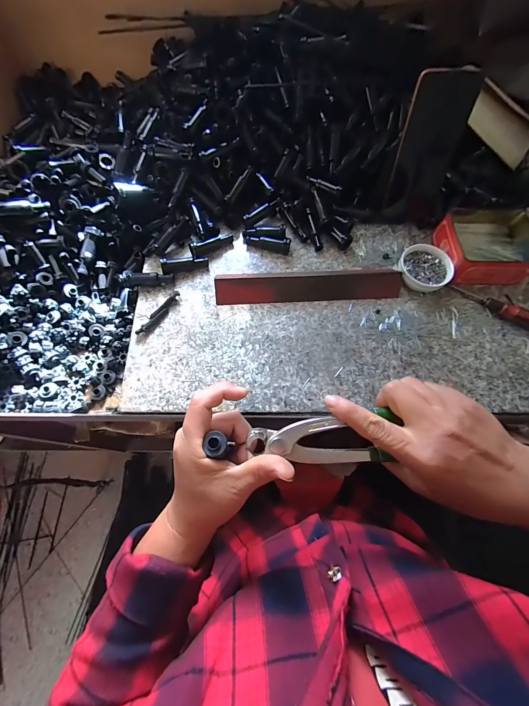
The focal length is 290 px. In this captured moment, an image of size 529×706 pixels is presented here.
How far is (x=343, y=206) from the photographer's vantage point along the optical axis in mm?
460

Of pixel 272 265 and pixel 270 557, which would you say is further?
pixel 272 265

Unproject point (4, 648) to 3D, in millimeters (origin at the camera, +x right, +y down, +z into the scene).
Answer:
(-800, 907, 892)

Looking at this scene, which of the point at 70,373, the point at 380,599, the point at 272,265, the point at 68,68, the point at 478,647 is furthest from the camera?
the point at 68,68

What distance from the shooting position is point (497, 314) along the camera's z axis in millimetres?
414

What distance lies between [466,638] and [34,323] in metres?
0.525

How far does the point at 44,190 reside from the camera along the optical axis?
0.396 m

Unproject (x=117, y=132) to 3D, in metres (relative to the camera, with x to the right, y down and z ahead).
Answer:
(-0.225, -0.336, 0.442)

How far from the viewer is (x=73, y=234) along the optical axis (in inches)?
16.04

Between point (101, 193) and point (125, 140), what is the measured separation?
0.277 ft

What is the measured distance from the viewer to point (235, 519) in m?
0.434

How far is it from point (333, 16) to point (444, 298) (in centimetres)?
46.1

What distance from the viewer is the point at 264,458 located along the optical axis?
0.675 ft

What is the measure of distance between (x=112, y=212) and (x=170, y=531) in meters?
0.421

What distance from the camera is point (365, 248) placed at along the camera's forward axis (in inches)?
17.92

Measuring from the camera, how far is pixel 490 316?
0.416 m

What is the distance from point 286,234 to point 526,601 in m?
0.460

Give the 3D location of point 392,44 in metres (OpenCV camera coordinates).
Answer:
(0.192, -0.461, 0.433)

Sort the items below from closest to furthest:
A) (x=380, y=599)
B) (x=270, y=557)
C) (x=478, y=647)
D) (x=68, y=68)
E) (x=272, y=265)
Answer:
(x=478, y=647), (x=380, y=599), (x=270, y=557), (x=272, y=265), (x=68, y=68)

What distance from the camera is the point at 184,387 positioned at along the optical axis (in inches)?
14.22

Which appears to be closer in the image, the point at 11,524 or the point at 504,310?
the point at 504,310

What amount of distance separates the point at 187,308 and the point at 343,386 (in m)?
0.233
